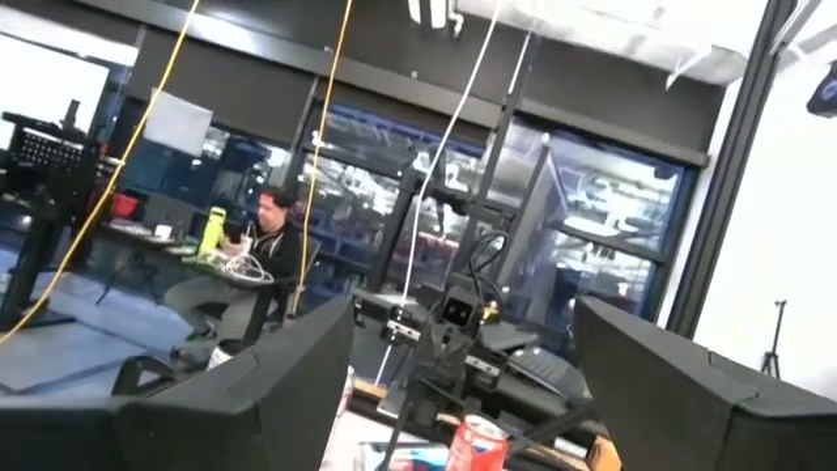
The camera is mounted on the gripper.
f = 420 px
Is the can at (x=480, y=438) sitting left or right of the fingertips? right
Teleop check — nudging the hand 20 in forward, would it still be short of the can at (x=480, y=438)? No.
